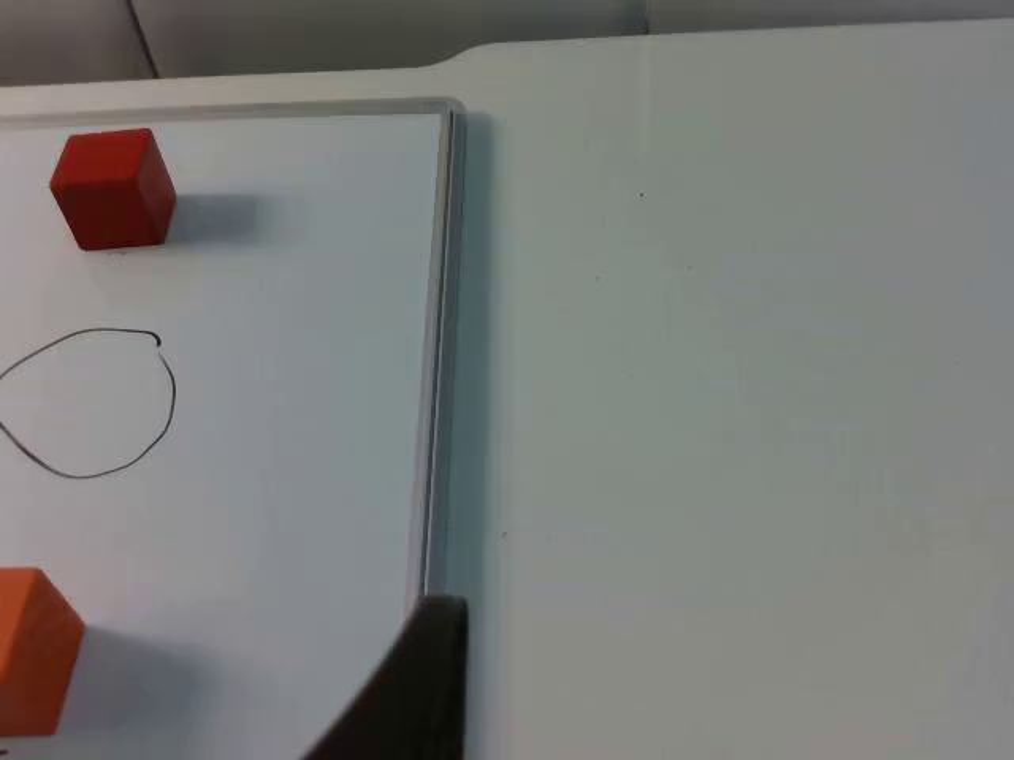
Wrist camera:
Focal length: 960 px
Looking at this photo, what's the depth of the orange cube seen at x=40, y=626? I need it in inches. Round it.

about 15 in

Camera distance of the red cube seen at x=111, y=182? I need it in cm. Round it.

about 55 cm

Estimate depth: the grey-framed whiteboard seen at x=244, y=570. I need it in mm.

about 434 mm

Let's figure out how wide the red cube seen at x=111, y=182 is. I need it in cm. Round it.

about 7 cm

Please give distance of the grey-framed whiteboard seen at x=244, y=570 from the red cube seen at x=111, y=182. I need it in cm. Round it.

about 25 cm

